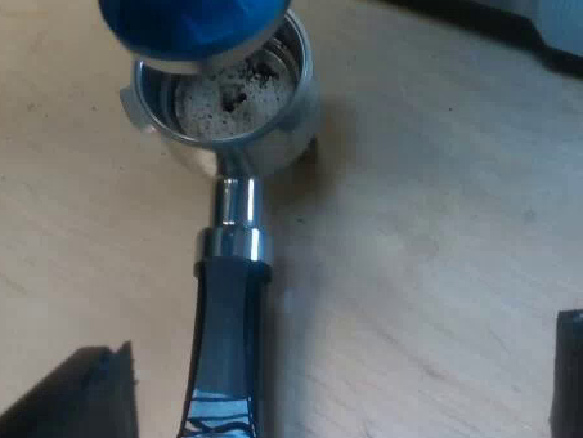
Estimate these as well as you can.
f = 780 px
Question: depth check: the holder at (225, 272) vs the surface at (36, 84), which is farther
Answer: The surface at (36, 84)

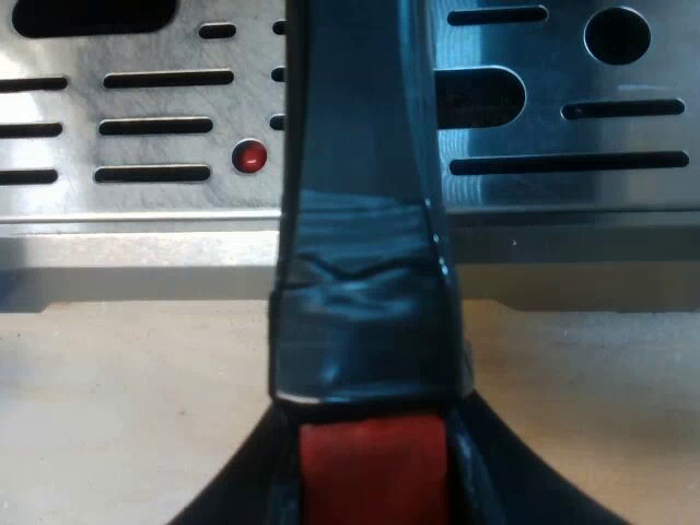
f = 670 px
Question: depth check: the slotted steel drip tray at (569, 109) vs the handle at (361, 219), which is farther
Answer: The slotted steel drip tray

